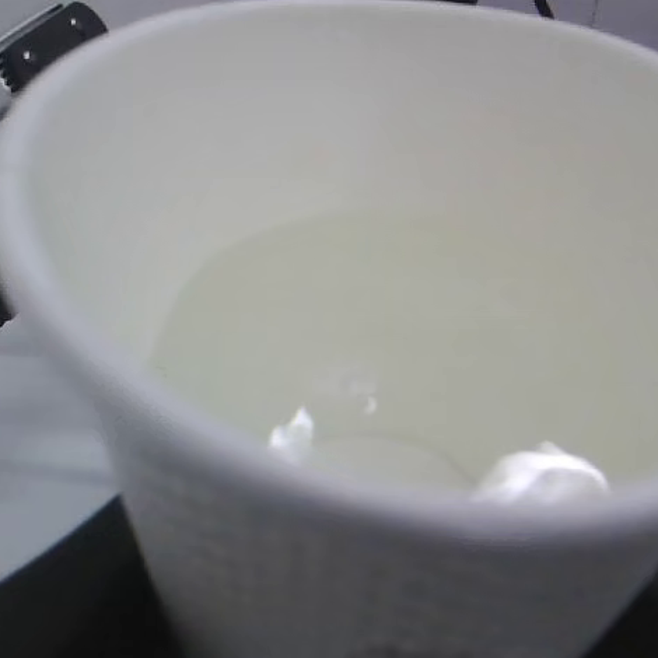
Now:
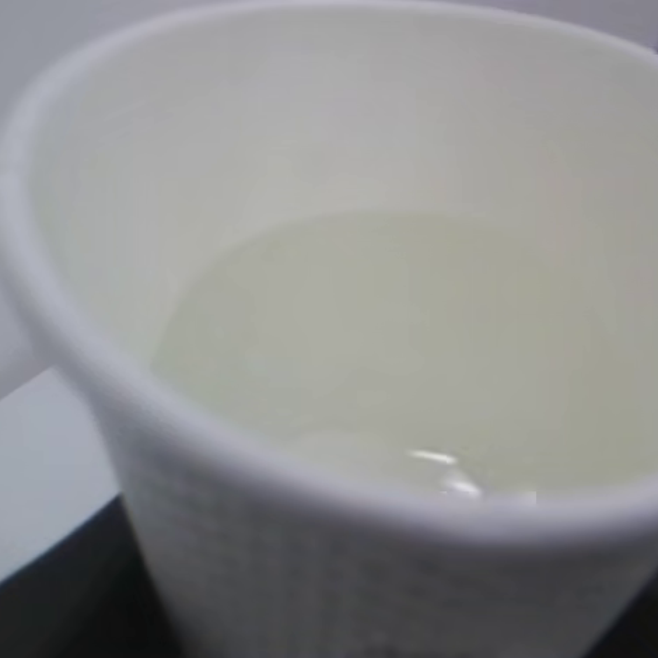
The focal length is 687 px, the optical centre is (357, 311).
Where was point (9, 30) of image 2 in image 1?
out of view
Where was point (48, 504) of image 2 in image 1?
out of view
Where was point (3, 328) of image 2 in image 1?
out of view
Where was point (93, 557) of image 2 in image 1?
on the gripper
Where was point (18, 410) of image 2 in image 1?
out of view
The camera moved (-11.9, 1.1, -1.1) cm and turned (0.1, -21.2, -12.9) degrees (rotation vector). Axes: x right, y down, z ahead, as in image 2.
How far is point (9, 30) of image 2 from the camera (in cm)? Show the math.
Match in image 1: out of view, so can't triangulate
Depth ≈ 35.7 cm
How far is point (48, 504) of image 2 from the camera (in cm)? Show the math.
Match in image 1: out of view, so can't triangulate
Depth ≈ 35.2 cm
